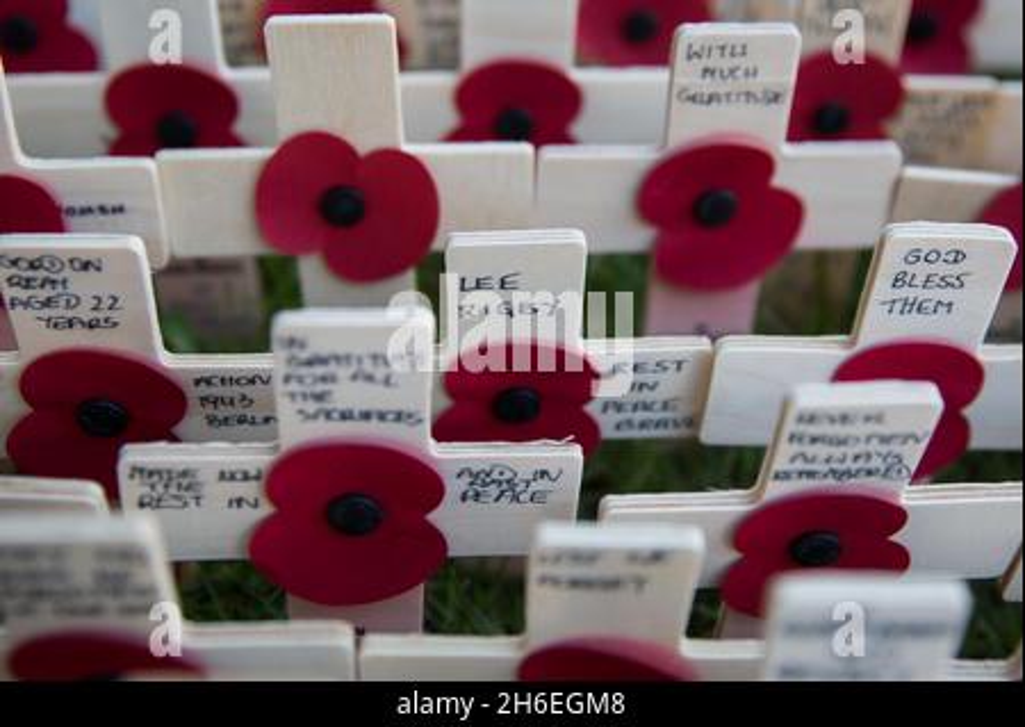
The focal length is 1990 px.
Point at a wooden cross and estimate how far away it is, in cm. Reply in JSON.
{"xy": [354, 445], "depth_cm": 26.3}
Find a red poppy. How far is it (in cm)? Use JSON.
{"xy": [349, 523], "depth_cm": 27.2}
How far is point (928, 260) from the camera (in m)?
0.277
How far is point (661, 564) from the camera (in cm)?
24.7
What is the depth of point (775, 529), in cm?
27.8
